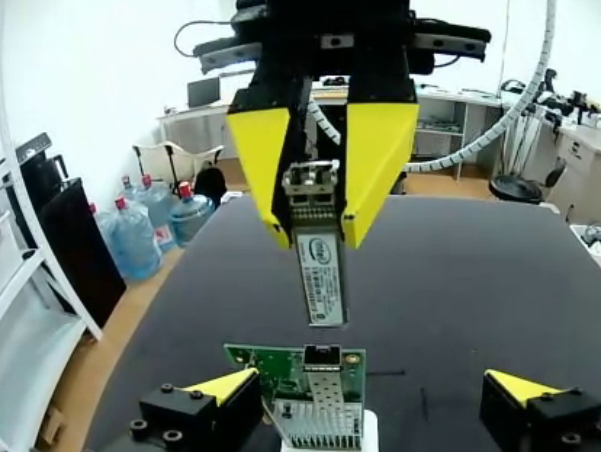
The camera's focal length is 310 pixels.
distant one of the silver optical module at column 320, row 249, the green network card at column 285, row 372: The green network card.
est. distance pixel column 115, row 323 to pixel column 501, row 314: 1.71 metres.
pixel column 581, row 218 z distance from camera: 1.26 metres.
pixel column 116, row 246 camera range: 1.55 metres.
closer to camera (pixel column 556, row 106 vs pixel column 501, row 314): Pixel column 501, row 314.
